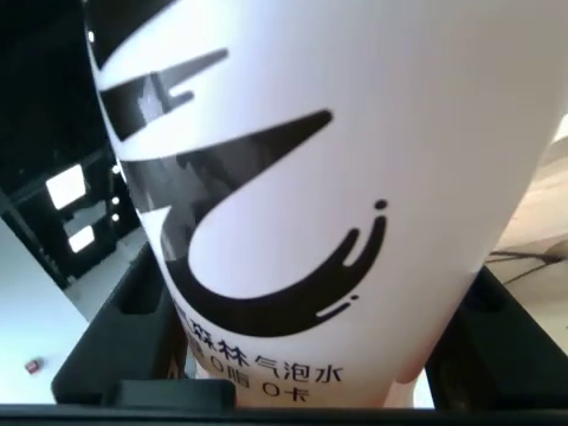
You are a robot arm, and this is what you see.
The vector from the surface at <291, 89> to the surface at <77, 382> has a length of 6 centimeters.
Relative to the camera, the surface at <386, 83> sits at a depth of 4 centimeters.
Straight-line distance, the surface at <328, 309> to the surface at <424, 160>: 3 centimeters.
The distance of the surface at <386, 83> from the surface at <260, 296> is about 4 centimeters.
The surface at <260, 296> has a depth from the camera of 6 centimeters.
The z-distance from the camera to the surface at <291, 89> is 5 centimeters.
The camera sees the surface at <428, 108> at a depth of 5 centimeters.
